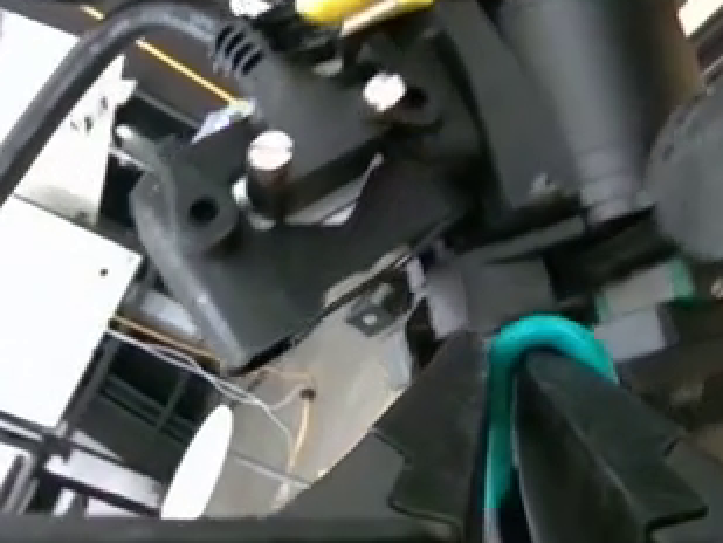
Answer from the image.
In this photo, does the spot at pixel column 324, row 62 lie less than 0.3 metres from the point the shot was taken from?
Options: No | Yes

Yes

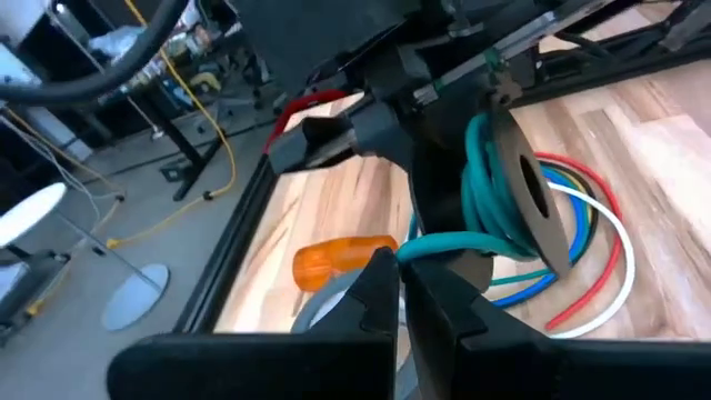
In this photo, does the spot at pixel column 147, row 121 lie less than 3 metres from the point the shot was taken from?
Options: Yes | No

No

